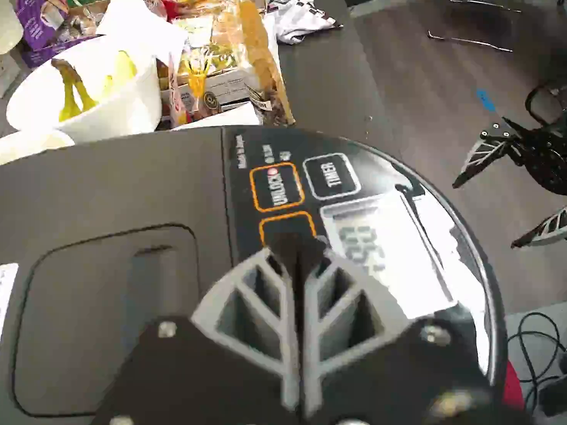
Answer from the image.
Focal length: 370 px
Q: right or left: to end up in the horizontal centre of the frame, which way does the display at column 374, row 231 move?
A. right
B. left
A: B
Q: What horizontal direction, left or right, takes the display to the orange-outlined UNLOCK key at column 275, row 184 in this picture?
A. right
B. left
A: B
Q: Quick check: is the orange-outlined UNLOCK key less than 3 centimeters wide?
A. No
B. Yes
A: B
